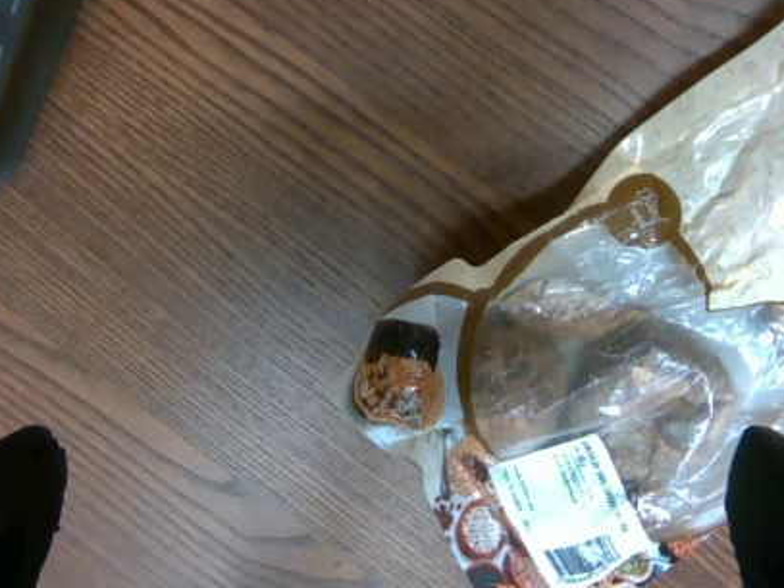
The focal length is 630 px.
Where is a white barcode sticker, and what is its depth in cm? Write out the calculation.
Location: (573, 517)
Edges: (520, 535), (620, 486)
Size in pixels = √((620 − 520)² + (535 − 486)²) = 111 px
Real size ≈ 3.8 cm
Depth = focal length × real size ÷ size in pixels = 630 × 3.8 ÷ 111 = 21.6 cm
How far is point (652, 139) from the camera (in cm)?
19.4
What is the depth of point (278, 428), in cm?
25.8
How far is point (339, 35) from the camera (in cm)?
21.9
